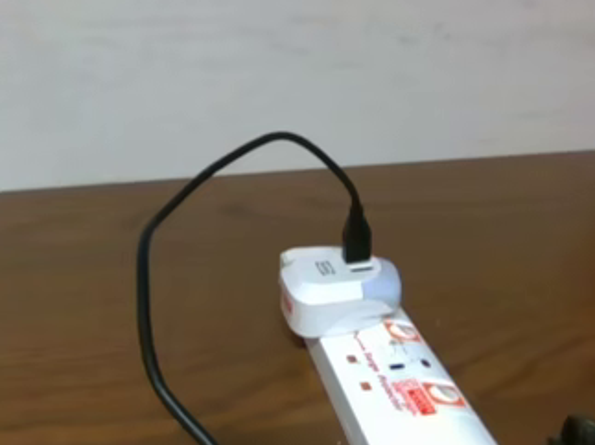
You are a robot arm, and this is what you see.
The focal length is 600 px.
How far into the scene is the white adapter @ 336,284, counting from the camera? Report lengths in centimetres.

34.8 cm

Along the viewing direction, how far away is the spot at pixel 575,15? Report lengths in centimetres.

64.9 cm

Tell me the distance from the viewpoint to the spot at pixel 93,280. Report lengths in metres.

0.437 m

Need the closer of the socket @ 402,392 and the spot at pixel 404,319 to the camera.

the socket @ 402,392

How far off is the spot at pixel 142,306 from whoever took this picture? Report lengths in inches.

16.0 in

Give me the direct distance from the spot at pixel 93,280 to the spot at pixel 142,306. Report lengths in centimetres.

5.7 cm

